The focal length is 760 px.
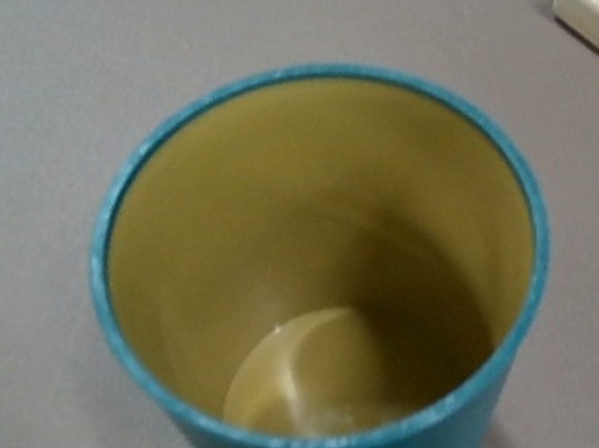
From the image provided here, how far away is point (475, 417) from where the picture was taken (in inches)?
5.32

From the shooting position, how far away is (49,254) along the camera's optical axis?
264 millimetres

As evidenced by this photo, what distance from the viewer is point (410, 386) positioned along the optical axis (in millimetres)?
221

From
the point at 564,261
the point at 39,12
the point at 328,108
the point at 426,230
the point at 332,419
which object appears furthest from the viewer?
the point at 39,12

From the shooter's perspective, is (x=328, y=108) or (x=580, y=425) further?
(x=580, y=425)

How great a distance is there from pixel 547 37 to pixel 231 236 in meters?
0.176

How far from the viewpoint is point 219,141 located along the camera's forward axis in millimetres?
169

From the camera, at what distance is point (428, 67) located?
0.978 ft

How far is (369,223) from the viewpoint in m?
0.204

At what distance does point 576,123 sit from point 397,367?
11.8 centimetres

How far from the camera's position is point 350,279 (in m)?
0.226

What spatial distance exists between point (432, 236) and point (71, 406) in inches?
4.71

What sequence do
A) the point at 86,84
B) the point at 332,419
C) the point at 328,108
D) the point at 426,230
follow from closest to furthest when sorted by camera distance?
the point at 328,108
the point at 426,230
the point at 332,419
the point at 86,84

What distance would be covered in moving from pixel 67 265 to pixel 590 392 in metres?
0.173

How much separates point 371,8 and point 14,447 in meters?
0.214

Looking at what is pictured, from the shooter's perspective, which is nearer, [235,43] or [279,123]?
[279,123]

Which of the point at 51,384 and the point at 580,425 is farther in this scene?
the point at 51,384

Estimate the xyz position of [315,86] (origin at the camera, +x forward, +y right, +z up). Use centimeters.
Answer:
(16.5, 0.4, 2.9)

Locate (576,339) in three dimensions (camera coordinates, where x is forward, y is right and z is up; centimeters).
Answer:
(22.4, 8.5, -3.5)

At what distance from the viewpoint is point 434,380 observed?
220 millimetres

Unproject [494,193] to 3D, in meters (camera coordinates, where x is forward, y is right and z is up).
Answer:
(0.158, 0.041, 0.006)

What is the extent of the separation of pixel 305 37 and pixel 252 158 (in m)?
0.148

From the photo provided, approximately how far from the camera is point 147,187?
0.157 m
